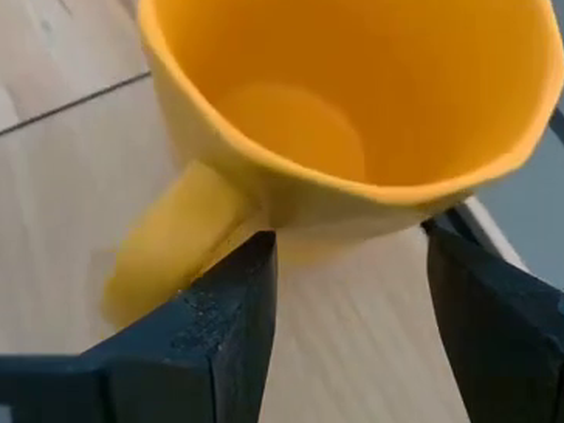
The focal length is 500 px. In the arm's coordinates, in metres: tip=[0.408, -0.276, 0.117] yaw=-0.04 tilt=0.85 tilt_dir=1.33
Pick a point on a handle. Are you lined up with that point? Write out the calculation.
Handle: pixel (192, 228)
Spot straight below the gripper: (360, 245)
Gap right in the image: about -0.036 m
Gap up in the image: about -0.002 m
Image right, in the arm's axes = (cos(yaw), sin(yaw)) = (cos(-0.04), sin(-0.04)) = (0.999, -0.040)
Image up, in the arm's axes = (-sin(yaw), cos(yaw)) = (0.040, 0.999)
Move = gap right * image right + gap up * image up = -0.036 * (0.999, -0.040) + (-0.002) * (0.040, 0.999) = (-0.036, -0.001) m
New position = tip + move = (0.408, -0.276) + (-0.036, -0.001) = (0.372, -0.277) m
Length of the move = sqrt((-0.036)^2 + (-0.001)^2) = 0.036 m
Lined up (within 0.02 m)? 0.036 >= 0.02, so no
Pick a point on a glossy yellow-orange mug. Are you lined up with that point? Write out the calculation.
Glossy yellow-orange mug: pixel (347, 20)
Spot straight below the gripper: (360, 245)
Gap right in the image: about 0.001 m
Gap up in the image: about 0.071 m
Image right, in the arm's axes = (cos(yaw), sin(yaw)) = (cos(-0.04), sin(-0.04)) = (0.999, -0.040)
Image up, in the arm's axes = (-sin(yaw), cos(yaw)) = (0.040, 0.999)
Move = gap right * image right + gap up * image up = 0.001 * (0.999, -0.040) + 0.071 * (0.040, 0.999) = (0.004, 0.071) m
New position = tip + move = (0.408, -0.276) + (0.004, 0.071) = (0.412, -0.205) m
Length of the move = sqrt(0.004^2 + 0.071^2) = 0.071 m
Lined up (within 0.02 m)? 0.071 >= 0.02, so no
